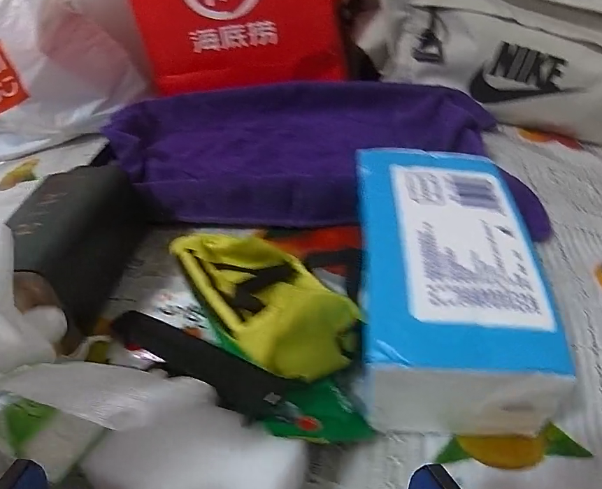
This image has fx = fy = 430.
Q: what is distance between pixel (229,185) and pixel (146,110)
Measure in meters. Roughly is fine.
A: roughly 0.24 meters
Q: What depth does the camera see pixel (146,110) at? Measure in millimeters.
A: roughly 454 millimeters
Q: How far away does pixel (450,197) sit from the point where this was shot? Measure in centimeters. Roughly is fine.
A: roughly 22 centimeters
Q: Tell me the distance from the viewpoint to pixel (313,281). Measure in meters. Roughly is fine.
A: roughly 0.24 meters
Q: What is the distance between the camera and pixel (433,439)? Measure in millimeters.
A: roughly 175 millimeters
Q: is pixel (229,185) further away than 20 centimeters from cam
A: yes
